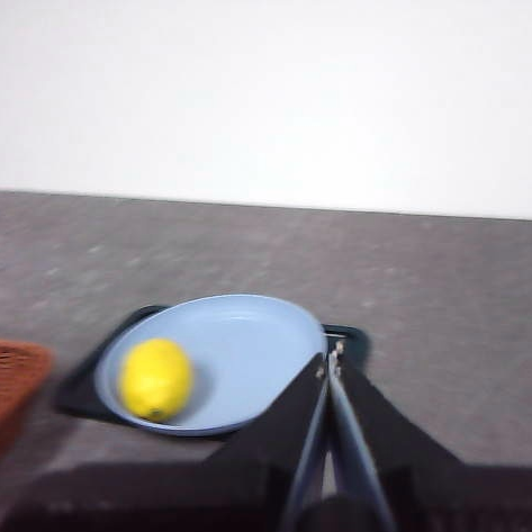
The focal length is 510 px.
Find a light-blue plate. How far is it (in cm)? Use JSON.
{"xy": [246, 343], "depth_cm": 51.0}
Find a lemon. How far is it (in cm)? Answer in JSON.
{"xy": [156, 373], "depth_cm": 40.0}
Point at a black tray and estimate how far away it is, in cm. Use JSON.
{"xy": [77, 398], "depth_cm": 45.4}
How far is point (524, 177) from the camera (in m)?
0.762
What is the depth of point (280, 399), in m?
0.101
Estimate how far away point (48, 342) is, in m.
0.538
